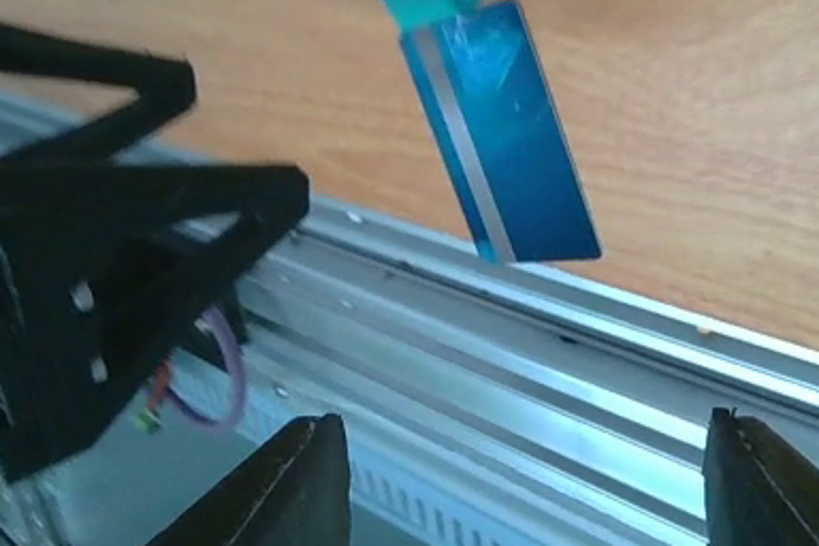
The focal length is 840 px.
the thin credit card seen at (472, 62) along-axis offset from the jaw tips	18.1 centimetres
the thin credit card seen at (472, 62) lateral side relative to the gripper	left
